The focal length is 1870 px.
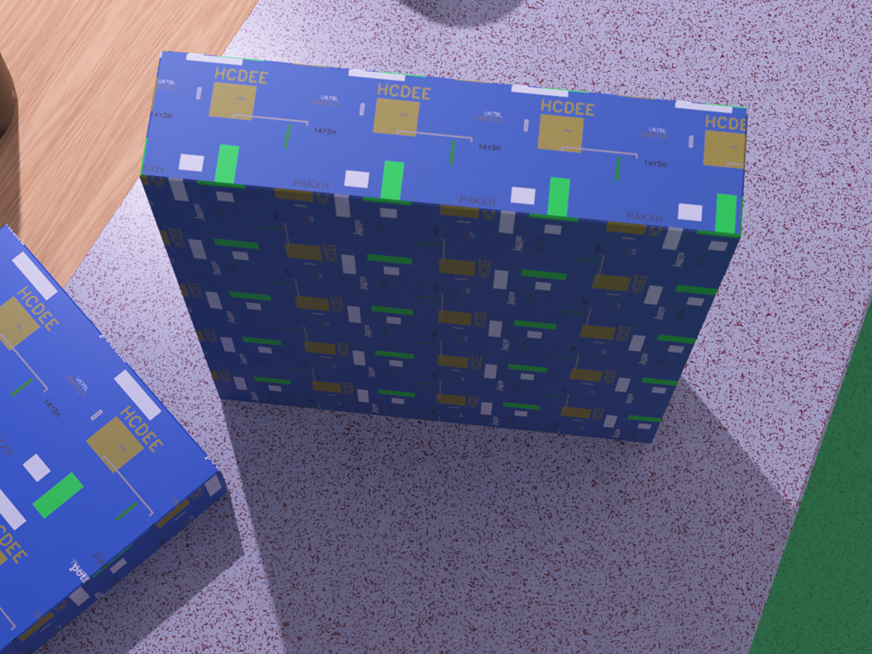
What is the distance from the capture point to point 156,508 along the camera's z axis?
892 mm

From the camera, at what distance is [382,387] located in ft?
2.964

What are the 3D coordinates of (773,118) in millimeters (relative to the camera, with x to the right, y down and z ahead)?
(182, -112, 1006)

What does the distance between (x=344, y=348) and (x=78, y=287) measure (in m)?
0.191

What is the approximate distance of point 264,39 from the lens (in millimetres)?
1019

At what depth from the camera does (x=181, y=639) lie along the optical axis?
91.4cm

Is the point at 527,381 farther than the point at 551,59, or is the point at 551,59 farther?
the point at 551,59

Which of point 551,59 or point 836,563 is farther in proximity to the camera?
point 836,563

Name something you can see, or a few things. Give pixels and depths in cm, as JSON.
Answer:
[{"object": "box", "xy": [442, 240], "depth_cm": 71.2}]

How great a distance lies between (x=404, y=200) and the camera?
0.680 m

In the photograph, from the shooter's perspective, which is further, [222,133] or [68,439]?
[68,439]

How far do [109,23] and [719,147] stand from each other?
17.68 inches

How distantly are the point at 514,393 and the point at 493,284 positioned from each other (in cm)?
14.7

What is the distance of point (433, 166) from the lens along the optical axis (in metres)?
0.684

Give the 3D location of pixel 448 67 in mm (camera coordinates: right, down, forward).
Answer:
(7, -141, 1014)

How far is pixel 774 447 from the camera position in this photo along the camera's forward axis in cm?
94.7

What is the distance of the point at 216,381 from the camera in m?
0.923

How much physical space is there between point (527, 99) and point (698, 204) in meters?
0.075
